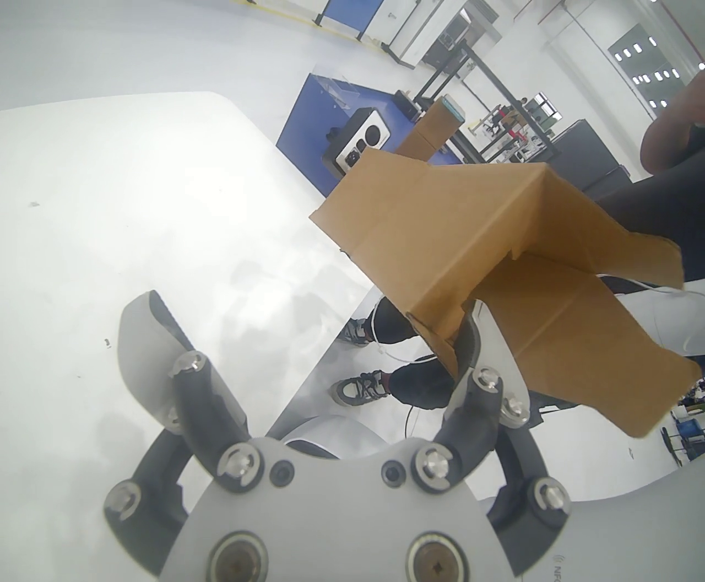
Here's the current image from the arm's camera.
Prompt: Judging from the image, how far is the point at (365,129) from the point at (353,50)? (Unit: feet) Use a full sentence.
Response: The distance of the point at (365,129) from the point at (353,50) is about 17.3 ft.

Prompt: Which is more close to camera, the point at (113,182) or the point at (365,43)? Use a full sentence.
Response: Depth-wise, of the point at (113,182) and the point at (365,43), the nearer is the point at (113,182).

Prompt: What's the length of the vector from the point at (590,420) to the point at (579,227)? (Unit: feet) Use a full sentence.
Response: The Euclidean distance from the point at (590,420) to the point at (579,227) measures 12.4 ft.

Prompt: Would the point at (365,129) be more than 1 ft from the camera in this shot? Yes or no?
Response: No.

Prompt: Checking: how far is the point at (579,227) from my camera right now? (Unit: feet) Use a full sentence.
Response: The distance from the camera to the point at (579,227) is 0.4 ft.

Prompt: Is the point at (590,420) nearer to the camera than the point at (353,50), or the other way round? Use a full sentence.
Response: From the camera's viewpoint, the closer of the point at (353,50) and the point at (590,420) is the point at (590,420).

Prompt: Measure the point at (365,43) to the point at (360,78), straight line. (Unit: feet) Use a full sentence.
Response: From the point at (365,43) to the point at (360,78) it is 5.9 ft.

